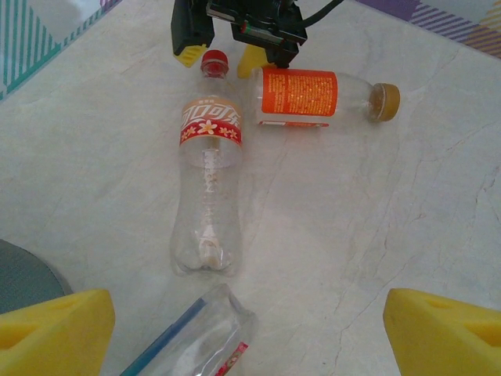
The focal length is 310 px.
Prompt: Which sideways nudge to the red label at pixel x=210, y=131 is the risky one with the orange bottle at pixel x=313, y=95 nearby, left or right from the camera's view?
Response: right

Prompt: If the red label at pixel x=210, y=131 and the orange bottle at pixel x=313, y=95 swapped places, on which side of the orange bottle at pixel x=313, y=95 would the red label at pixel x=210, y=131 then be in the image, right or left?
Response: right

